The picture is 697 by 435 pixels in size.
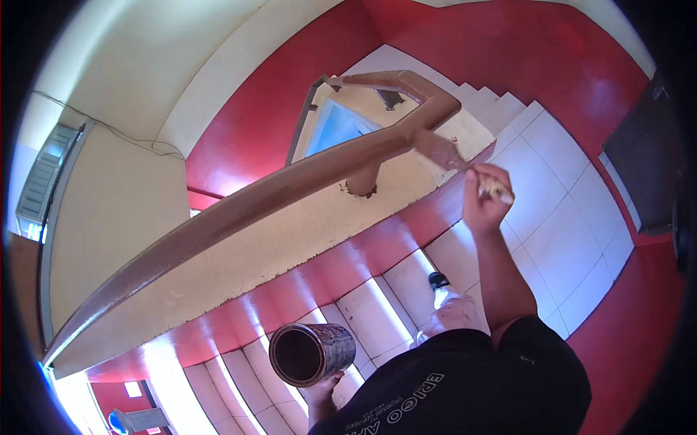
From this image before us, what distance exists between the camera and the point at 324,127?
186.0 centimetres

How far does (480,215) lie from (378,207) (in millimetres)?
210

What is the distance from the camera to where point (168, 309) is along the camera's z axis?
0.323 m

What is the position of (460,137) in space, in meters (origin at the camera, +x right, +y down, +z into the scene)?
(0.258, -0.196, 0.448)

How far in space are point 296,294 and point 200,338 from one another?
689 mm

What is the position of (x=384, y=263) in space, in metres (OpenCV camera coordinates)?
(0.200, 0.245, 1.282)

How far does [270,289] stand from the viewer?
4.131 ft

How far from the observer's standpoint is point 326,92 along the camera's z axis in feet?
5.023

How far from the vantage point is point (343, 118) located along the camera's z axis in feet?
5.649

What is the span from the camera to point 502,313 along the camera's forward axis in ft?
0.916

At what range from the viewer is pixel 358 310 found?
49.28 inches

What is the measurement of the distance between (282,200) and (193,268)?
262 millimetres

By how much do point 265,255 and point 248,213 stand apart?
113 mm

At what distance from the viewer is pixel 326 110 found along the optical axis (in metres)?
1.673

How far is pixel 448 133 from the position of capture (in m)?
0.463

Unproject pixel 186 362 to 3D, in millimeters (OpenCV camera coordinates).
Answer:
(-1039, 897, 915)
